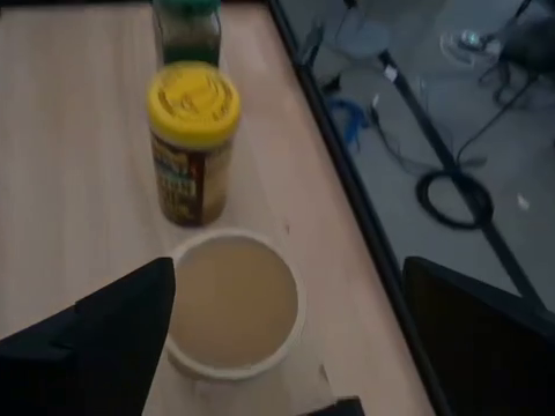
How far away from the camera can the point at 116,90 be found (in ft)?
1.063

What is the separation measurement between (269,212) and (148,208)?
0.092 m

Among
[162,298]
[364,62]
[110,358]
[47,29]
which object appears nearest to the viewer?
[110,358]

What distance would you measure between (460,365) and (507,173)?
1.831 metres

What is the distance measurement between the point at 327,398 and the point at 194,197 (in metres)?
0.152

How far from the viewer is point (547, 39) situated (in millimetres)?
2130

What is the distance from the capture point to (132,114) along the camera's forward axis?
31.4cm

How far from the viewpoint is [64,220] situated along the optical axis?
258mm

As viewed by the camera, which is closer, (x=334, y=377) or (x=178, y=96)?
(x=178, y=96)

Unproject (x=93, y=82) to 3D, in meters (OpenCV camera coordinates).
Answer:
(-0.164, -0.111, 0.323)

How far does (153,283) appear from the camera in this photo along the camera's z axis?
0.086 m

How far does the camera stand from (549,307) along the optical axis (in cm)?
137.8

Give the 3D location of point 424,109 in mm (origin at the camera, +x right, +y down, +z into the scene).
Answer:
(667, -450, 1755)

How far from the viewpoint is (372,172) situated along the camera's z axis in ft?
4.947

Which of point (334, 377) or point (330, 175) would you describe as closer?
point (334, 377)

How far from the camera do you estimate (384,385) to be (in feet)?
1.292

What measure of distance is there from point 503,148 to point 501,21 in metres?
1.000

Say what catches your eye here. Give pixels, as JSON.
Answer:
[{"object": "tan jar", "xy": [235, 303]}]
